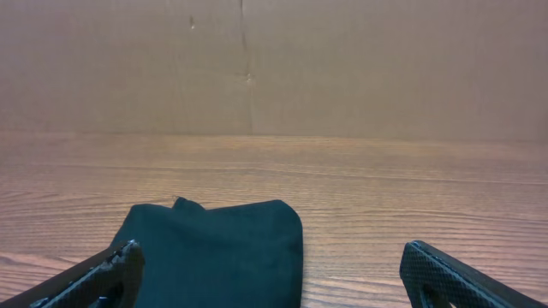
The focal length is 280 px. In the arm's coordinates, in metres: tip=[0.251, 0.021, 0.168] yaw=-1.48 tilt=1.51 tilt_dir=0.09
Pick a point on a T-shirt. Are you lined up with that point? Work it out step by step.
T-shirt: pixel (214, 248)
Going straight down, the gripper lands: below the image
Gap right in the image ≈ -0.057 m
Gap up in the image ≈ 0.123 m
Image right, in the arm's axes = (cos(yaw), sin(yaw)) = (cos(-1.48), sin(-1.48)) = (0.091, -0.996)
Image up, in the arm's axes = (-sin(yaw), cos(yaw)) = (0.996, 0.091)
Move = gap right × image right + gap up × image up = -0.057 × (0.091, -0.996) + 0.123 × (0.996, 0.091) = (0.117, 0.068) m
New position = tip + move = (0.251, 0.021) + (0.117, 0.068) = (0.368, 0.089) m
Length of the move = √(0.117² + 0.068²) = 0.135 m
Lined up (within 0.02 m)? 0.135 ≥ 0.02, so no
